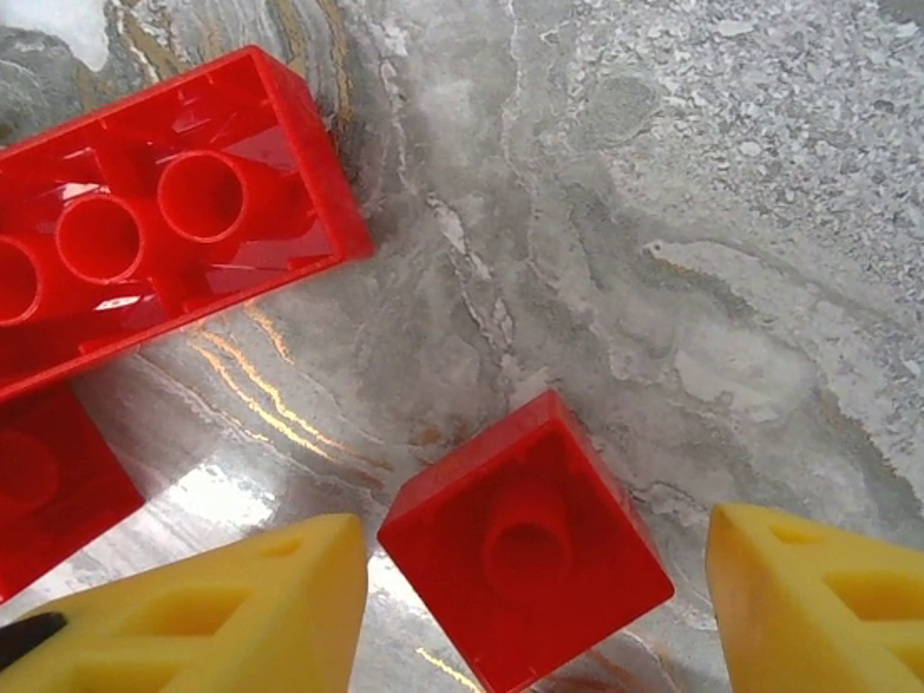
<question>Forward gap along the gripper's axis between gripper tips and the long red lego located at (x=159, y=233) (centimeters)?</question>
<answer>Still 1.8 centimeters.</answer>
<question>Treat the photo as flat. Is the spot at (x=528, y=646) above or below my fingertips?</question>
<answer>In the photo, the spot at (x=528, y=646) is below the fingertips.</answer>
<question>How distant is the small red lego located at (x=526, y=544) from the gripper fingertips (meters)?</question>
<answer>The gap is 0.003 meters.</answer>
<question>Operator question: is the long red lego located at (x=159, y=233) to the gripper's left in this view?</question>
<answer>yes</answer>
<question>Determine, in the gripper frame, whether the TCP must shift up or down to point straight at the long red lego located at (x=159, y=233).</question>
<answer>You'd move up.</answer>
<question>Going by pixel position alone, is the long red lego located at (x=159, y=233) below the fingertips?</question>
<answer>No.</answer>
